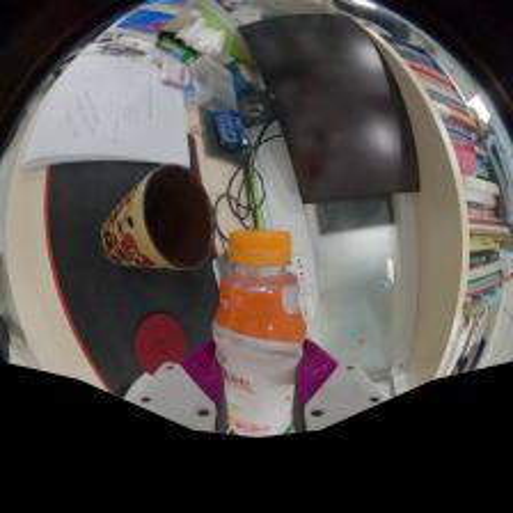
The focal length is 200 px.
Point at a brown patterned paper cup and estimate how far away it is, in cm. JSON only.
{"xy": [166, 221], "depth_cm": 20.4}
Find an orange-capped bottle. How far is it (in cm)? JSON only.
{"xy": [259, 330], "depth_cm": 9.4}
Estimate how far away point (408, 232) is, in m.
0.435
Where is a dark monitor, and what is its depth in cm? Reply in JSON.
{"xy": [344, 120], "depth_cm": 33.3}
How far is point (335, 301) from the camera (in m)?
0.557
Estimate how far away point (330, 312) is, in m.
0.570
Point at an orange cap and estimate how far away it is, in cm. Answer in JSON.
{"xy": [250, 241], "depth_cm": 9.8}
